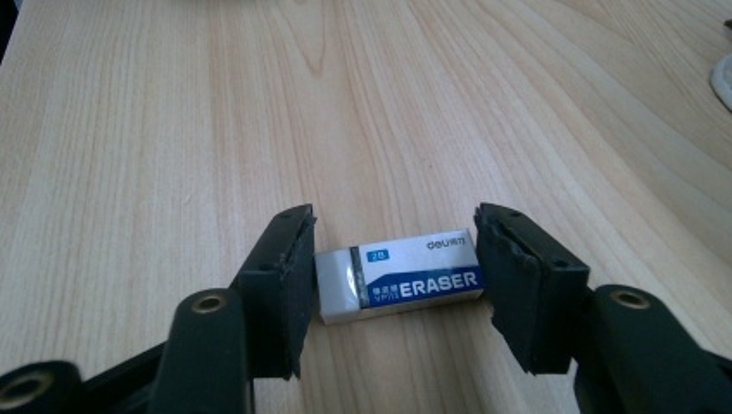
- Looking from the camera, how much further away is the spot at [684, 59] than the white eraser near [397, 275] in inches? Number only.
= 2.3
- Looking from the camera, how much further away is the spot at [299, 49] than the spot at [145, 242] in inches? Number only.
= 1.8
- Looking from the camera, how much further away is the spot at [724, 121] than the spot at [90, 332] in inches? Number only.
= 1.5
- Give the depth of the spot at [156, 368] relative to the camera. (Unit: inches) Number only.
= 2.4
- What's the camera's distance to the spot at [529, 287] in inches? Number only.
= 2.7
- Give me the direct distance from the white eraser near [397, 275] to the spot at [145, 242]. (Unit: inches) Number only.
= 3.1
